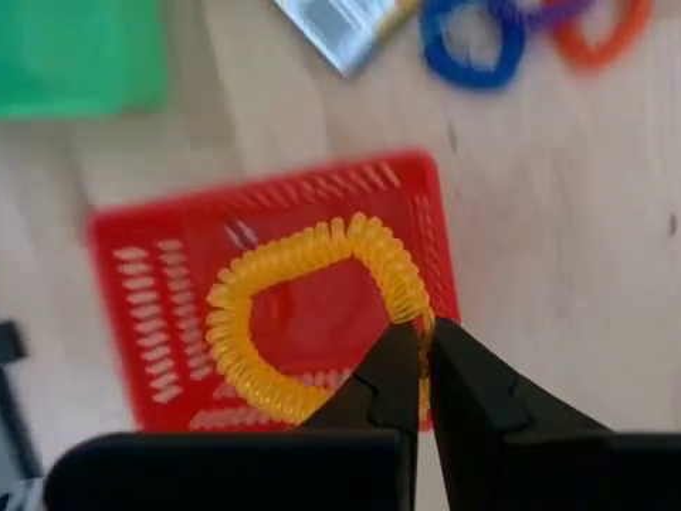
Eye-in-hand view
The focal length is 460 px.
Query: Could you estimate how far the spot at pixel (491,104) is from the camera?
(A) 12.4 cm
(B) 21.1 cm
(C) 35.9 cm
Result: B
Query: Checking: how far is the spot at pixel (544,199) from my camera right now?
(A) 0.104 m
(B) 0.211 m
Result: B
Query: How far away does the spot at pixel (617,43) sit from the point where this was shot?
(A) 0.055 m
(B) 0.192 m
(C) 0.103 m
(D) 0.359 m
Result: B
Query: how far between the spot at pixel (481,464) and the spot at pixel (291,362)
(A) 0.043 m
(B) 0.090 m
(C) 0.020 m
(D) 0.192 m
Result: D
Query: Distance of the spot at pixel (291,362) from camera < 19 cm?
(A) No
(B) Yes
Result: A
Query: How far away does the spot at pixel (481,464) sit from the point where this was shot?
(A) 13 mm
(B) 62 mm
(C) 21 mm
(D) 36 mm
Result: B
